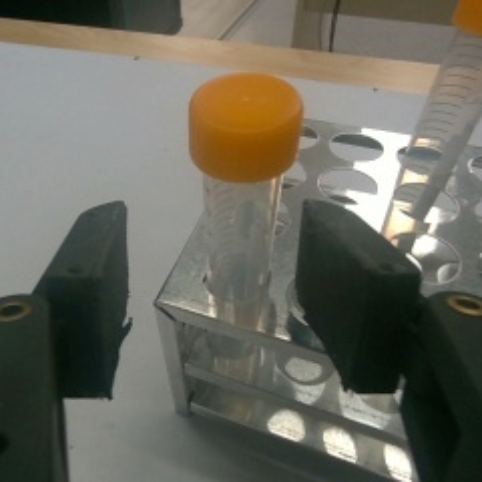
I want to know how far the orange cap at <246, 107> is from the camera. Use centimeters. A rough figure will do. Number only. 8
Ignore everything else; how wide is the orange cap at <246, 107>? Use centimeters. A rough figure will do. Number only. 2
